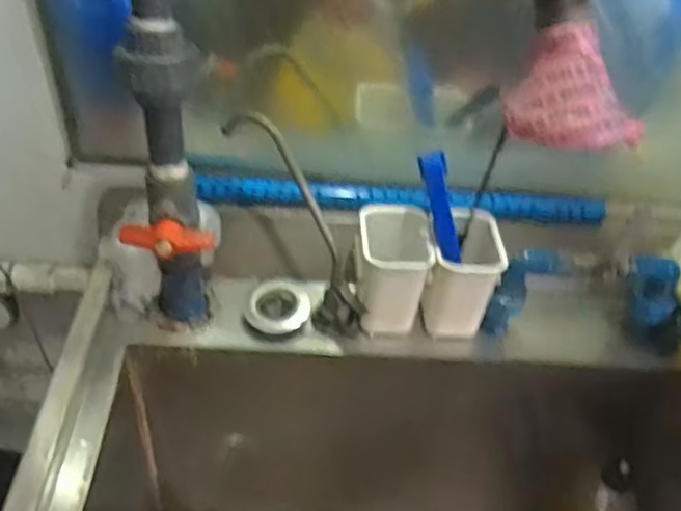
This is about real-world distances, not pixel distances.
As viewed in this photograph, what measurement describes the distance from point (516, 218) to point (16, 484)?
1.846 ft

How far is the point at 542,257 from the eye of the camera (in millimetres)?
682

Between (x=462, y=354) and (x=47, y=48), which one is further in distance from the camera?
(x=462, y=354)

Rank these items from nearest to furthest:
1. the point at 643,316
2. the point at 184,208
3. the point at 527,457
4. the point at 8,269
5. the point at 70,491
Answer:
1. the point at 70,491
2. the point at 184,208
3. the point at 643,316
4. the point at 8,269
5. the point at 527,457

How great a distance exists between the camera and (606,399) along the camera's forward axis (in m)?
0.803

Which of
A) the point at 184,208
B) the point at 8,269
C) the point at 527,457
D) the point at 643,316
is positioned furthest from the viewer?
the point at 527,457

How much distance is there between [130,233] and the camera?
0.623 meters

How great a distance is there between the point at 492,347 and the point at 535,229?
0.491 feet

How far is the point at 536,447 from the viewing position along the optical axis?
3.351 feet

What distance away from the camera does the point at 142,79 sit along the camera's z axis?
1.835 ft

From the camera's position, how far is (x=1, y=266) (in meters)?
0.828

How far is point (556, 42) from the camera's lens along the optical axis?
32.5 centimetres

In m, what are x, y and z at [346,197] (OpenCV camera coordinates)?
(0.006, -0.065, 0.763)

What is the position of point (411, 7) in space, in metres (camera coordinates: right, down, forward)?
(0.115, -0.402, 1.105)

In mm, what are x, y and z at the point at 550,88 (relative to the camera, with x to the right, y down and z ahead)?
(101, -80, 328)

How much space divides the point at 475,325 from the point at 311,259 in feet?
0.625

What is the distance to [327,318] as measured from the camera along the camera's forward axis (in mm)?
720

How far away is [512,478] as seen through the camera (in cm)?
104.0

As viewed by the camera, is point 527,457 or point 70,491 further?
point 527,457

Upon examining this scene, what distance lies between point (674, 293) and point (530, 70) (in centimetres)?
47.8

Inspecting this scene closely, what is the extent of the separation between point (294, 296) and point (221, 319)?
0.081 m

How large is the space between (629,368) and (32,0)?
0.719 metres

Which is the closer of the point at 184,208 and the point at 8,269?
the point at 184,208
